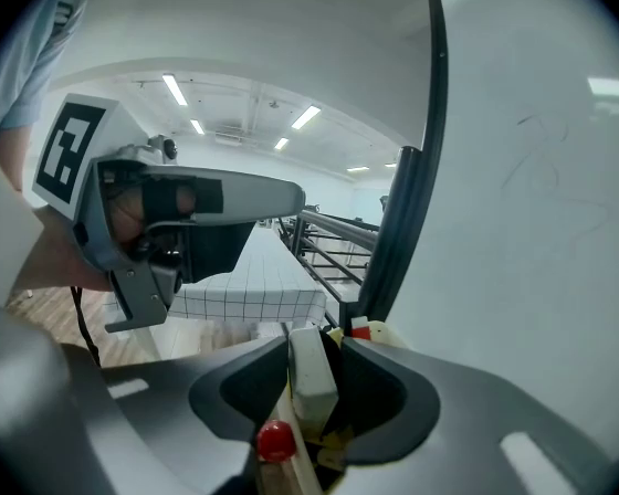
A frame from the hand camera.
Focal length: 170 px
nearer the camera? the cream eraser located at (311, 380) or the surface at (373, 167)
the cream eraser located at (311, 380)
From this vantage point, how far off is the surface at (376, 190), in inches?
roughly 199.9 inches
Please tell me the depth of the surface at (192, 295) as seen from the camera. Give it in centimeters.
roughly 49.9 centimeters
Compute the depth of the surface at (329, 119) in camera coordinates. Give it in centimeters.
roughly 338.6 centimeters
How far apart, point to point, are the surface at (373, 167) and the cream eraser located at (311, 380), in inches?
roughly 237.7 inches
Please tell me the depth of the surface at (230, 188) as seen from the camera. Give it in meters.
roughly 0.090 meters
